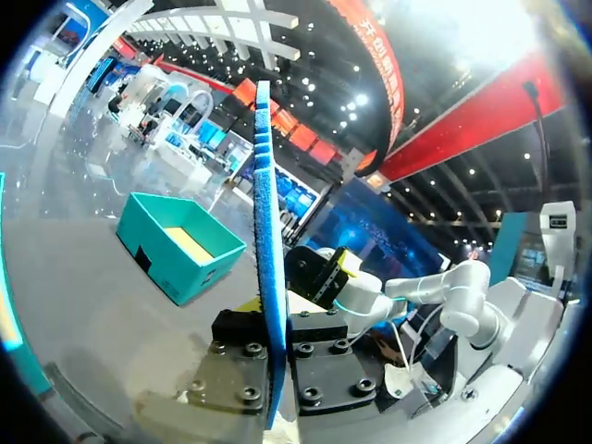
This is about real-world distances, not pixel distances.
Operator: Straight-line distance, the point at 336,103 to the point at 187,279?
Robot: around 6.47 m
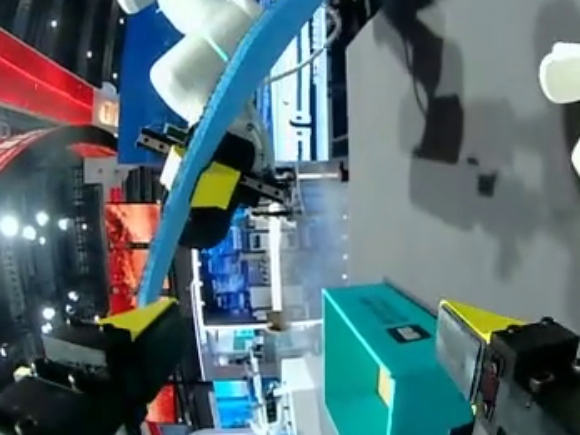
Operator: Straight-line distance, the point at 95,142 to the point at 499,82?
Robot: around 6.58 m
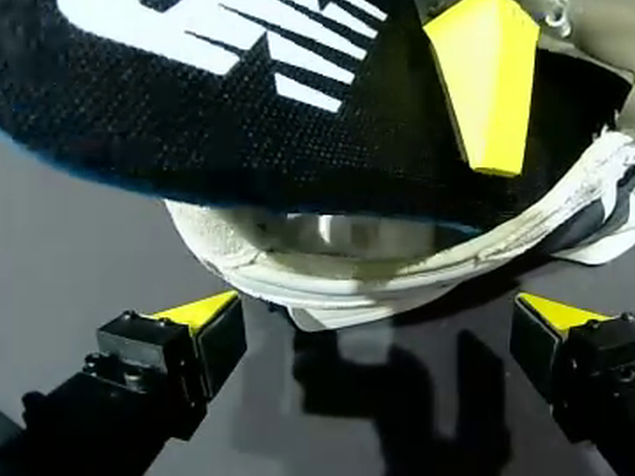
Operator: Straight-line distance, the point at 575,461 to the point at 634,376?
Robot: around 0.13 m
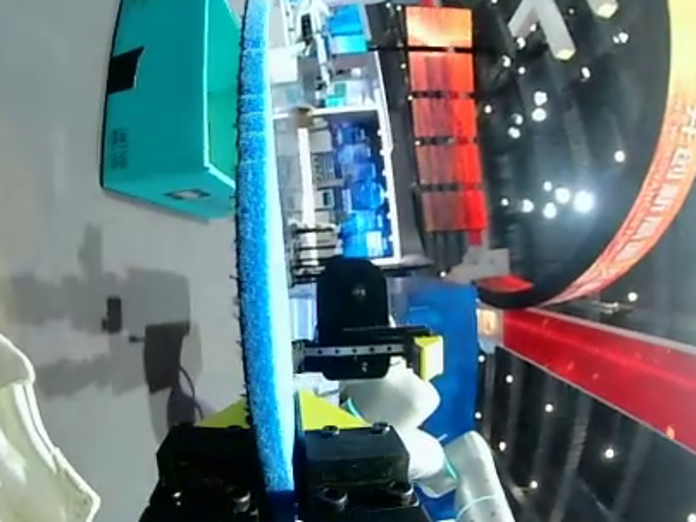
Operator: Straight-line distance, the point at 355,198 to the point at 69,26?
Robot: around 6.54 m
